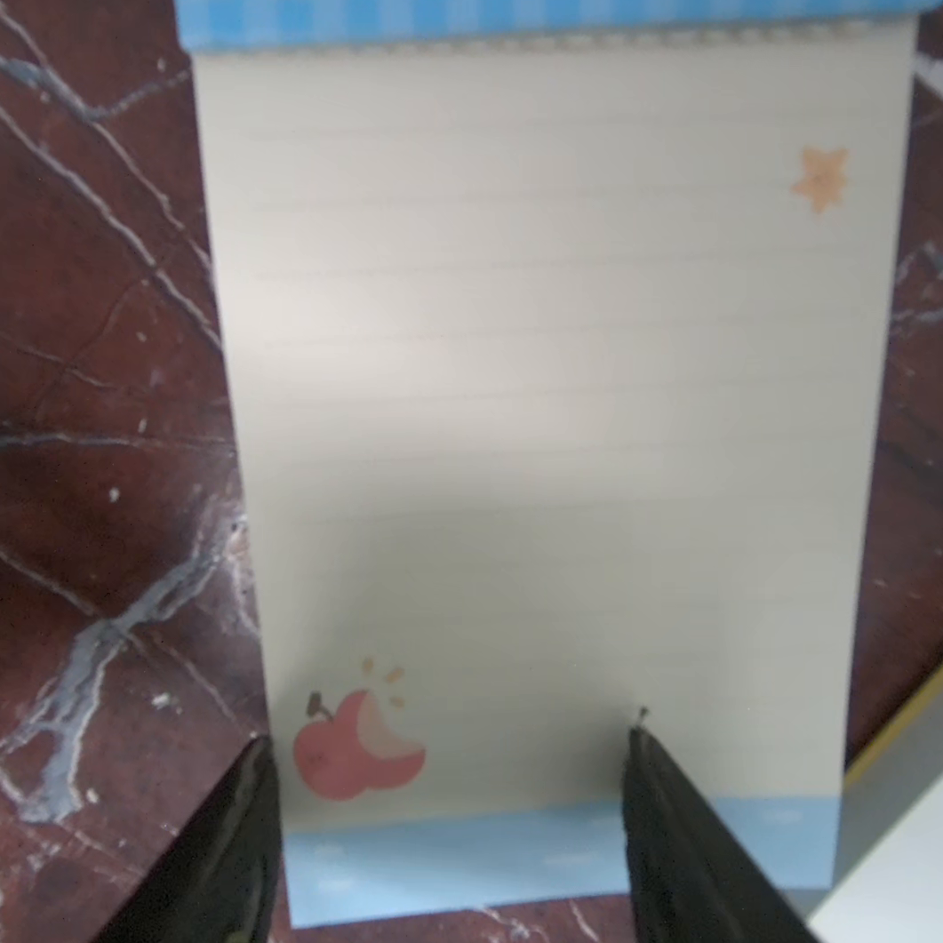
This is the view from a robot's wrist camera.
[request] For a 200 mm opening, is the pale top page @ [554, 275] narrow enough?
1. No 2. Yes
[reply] 2. Yes
